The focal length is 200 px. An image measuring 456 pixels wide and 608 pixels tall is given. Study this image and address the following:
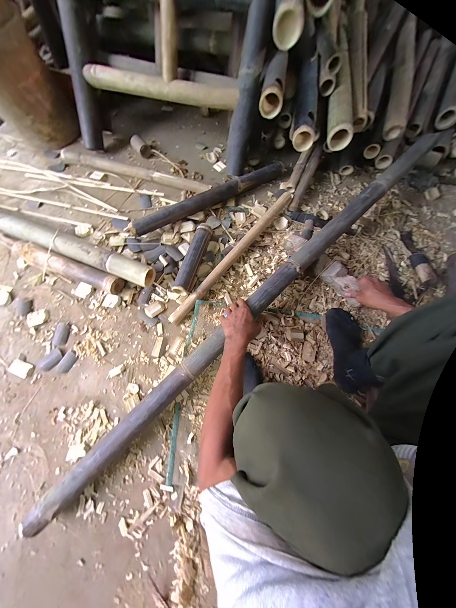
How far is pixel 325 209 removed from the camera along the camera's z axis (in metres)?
0.784

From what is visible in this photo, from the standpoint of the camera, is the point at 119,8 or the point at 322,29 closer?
the point at 322,29

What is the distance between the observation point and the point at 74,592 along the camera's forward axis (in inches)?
17.84

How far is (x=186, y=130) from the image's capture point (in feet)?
2.998

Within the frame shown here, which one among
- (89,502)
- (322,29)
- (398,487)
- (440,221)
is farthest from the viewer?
(440,221)

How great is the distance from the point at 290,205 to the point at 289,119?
0.330 metres

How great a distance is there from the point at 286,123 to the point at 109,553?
1.461 meters

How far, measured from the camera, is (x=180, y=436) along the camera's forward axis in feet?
1.771

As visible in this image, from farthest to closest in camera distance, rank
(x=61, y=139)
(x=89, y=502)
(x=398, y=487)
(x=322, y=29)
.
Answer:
(x=61, y=139) → (x=322, y=29) → (x=89, y=502) → (x=398, y=487)

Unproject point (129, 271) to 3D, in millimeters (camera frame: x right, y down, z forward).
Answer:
(-305, -102, 607)

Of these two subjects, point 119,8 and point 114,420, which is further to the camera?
point 119,8

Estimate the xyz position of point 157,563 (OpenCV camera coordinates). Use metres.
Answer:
(-0.169, 0.624, 0.469)

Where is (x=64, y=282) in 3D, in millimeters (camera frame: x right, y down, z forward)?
(-569, -75, 680)

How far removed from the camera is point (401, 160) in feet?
2.140

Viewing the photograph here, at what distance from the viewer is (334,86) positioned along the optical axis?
65.0 cm

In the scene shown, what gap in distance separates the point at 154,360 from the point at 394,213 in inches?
40.50

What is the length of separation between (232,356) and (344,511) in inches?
12.35

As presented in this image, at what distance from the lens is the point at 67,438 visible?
0.543 m

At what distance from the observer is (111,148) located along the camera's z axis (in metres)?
0.857

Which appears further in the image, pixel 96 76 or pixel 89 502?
pixel 96 76

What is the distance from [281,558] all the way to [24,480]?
0.749m

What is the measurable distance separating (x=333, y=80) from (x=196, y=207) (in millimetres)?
597

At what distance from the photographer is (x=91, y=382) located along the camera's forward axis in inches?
23.08
